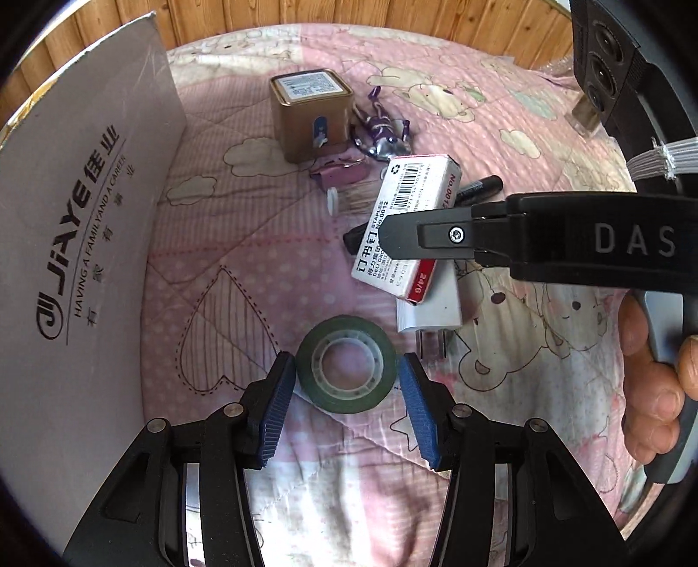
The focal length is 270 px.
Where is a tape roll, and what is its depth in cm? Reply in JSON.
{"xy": [357, 331], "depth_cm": 12.9}
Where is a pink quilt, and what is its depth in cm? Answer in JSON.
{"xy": [248, 262], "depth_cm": 14.2}
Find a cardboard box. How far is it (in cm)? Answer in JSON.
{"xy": [418, 182], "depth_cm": 11.1}
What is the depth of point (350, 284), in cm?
14.2
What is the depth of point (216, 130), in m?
0.175
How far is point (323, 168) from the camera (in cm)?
16.0
